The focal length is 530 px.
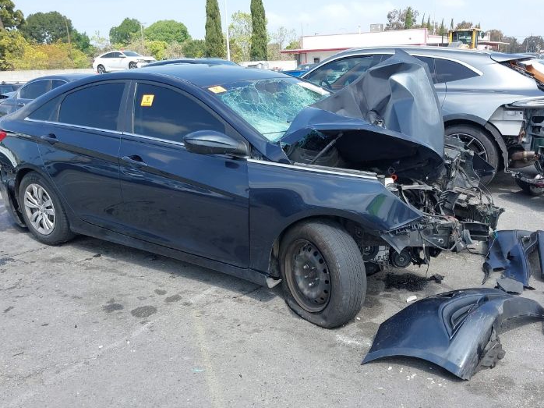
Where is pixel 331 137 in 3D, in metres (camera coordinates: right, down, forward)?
(0.44, -0.48, 3.90)

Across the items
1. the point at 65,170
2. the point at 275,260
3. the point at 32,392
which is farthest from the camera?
the point at 65,170

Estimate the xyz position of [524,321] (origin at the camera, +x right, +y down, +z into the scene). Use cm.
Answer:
(176, 81, 363)

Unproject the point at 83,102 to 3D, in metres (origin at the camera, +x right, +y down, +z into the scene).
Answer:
(-1.75, -0.94, 5.06)

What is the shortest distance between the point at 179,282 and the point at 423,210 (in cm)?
213

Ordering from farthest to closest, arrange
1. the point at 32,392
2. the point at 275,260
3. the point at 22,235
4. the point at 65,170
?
the point at 22,235
the point at 65,170
the point at 275,260
the point at 32,392

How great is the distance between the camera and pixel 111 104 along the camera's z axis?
4.78m

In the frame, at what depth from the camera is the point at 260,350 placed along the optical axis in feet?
11.5

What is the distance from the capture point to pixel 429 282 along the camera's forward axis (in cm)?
441

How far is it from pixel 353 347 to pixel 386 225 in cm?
83

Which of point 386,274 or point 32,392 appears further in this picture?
point 386,274

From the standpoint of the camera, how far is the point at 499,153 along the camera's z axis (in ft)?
22.3

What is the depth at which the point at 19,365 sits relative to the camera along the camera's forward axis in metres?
3.46

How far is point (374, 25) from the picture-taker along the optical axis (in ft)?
208

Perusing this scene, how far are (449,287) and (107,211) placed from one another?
9.91 feet

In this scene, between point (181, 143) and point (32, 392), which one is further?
point (181, 143)

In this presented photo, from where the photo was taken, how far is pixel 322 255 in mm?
3583

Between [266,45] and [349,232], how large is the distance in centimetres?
5411

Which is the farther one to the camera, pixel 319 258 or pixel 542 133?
pixel 542 133

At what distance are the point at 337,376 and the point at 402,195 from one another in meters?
1.35

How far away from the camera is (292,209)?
3.64 meters

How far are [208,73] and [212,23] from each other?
47.0 metres

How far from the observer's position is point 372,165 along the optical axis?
4.10 meters
